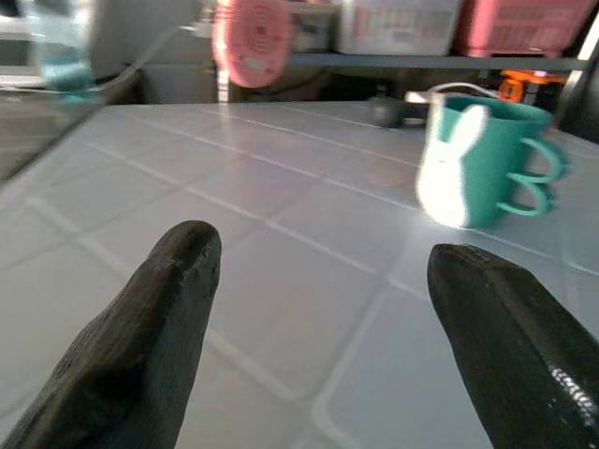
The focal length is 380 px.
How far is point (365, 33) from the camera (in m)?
0.68
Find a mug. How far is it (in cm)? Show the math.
Pixel: (483, 140)
Edge pixels: (423, 153), (558, 178)
Span in pixels = sqrt((558 - 423)**2 + (178 - 153)**2) = 137 px
Physical span ~ 9.7 cm
Depth = focal length * physical span / span in pixels = 380 * 9.7 / 137 = 26.9 cm
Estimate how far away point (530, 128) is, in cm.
25.2
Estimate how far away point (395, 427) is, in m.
0.16
